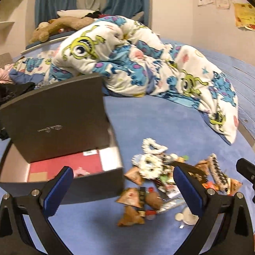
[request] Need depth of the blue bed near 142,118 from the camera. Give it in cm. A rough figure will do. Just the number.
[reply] 52
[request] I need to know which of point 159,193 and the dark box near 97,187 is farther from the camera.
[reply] point 159,193
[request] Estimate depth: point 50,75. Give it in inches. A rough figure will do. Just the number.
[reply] 24
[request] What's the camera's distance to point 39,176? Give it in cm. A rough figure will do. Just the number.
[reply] 27
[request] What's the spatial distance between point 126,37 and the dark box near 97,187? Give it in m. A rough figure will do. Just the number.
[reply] 0.91
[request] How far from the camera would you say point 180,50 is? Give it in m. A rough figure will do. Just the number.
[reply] 0.62
